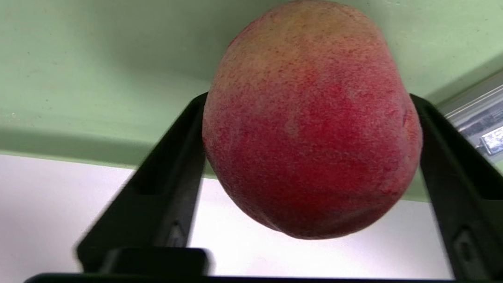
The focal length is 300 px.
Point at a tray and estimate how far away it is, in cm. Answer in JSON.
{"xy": [98, 40], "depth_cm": 12.5}
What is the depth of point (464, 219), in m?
0.076
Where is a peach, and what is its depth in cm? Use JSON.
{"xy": [310, 120], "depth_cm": 7.4}
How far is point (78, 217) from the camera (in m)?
0.189
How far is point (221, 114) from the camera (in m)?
0.083
